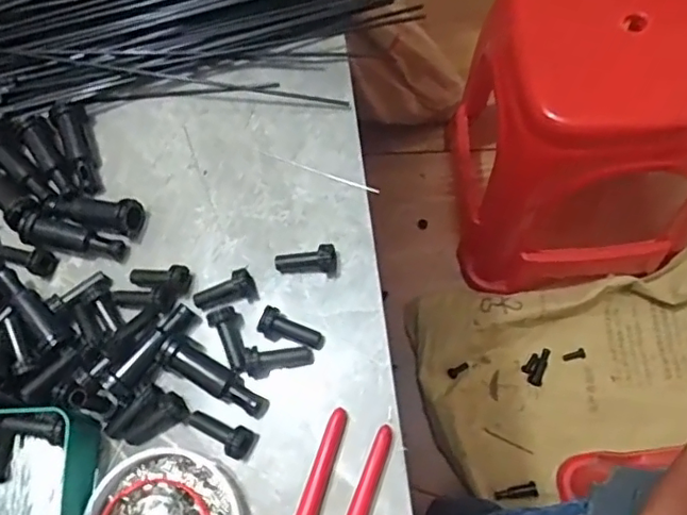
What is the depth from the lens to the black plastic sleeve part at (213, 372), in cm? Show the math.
Edge pixels: (162, 346), (268, 407)
Real size across the line of sight ≈ 7.4 cm
Apparent size = sqrt((268 - 162)^2 + (407 - 346)^2) = 122 px
Focal length ≈ 620 px
Distance = focal length * real size / apparent size = 620 * 7.4 / 122 = 37.6 cm
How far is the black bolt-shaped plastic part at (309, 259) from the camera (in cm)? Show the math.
Edge pixels: (274, 260), (337, 260)
Real size across the line of sight ≈ 4.0 cm
Apparent size = 337 - 274 = 63 px
Distance = focal length * real size / apparent size = 620 * 4.0 / 63 = 39.4 cm
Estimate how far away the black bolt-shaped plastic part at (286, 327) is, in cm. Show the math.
Edge pixels: (261, 315), (320, 349)
Real size across the line of sight ≈ 4.2 cm
Apparent size = sqrt((320 - 261)^2 + (349 - 315)^2) = 68 px
Distance = focal length * real size / apparent size = 620 * 4.2 / 68 = 38.3 cm
